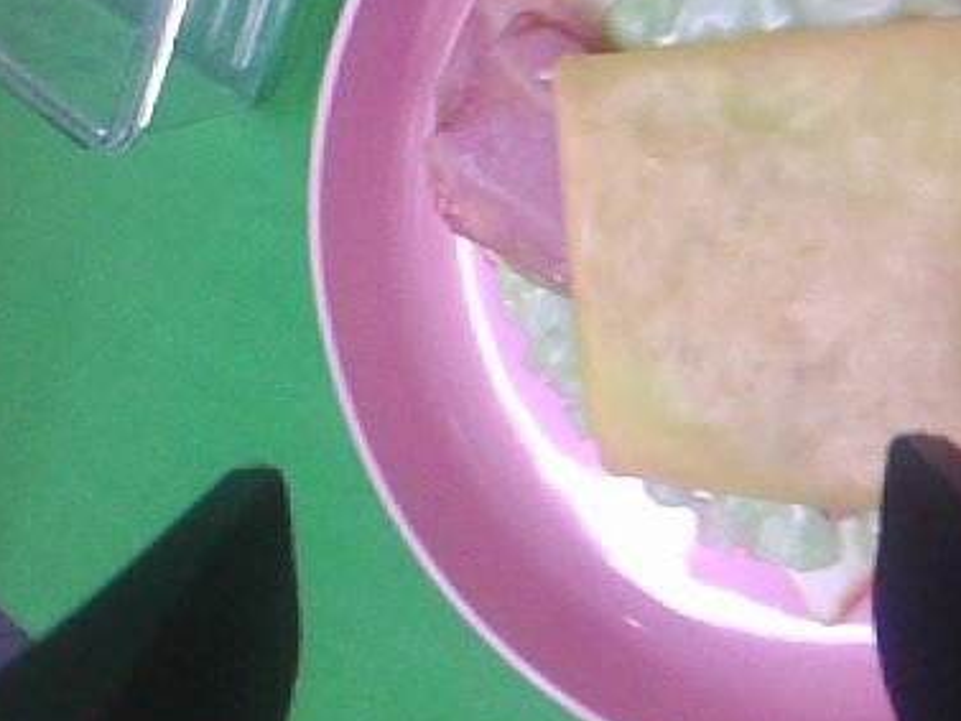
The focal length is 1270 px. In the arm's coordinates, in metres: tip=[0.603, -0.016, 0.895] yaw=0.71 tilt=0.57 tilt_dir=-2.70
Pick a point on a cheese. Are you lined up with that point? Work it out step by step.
Cheese: pixel (783, 220)
Where the gripper would land: (910, 273)
Error right in the picture ≈ -0.023 m
Error up in the picture ≈ 0.005 m
Picture right, in the arm's axes = (cos(yaw), sin(yaw)) = (cos(0.71), sin(0.71)) = (0.758, 0.652)
Picture up, in the arm's axes = (-sin(yaw), cos(yaw)) = (-0.652, 0.758)
Move = error right × picture right + error up × picture up = -0.023 × (0.758, 0.652) + 0.005 × (-0.652, 0.758) = (-0.021, -0.011) m
Goal = tip + move = (0.603, -0.016) + (-0.021, -0.011) = (0.582, -0.027) m
Length of the move = √((-0.021)² + (-0.011)²) = 0.024 m
Lined up (within 0.02 m)? 0.024 ≥ 0.02, so no
